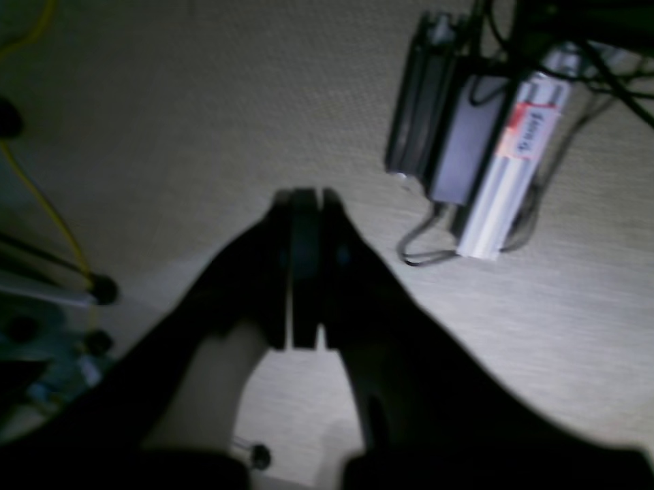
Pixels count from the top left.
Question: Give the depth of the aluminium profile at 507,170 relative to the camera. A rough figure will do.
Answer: About 59 cm

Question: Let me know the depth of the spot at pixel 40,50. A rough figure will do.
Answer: About 66 cm

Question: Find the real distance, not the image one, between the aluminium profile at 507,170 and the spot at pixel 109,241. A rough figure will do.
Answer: About 88 cm

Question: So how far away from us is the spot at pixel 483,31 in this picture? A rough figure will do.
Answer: About 54 cm

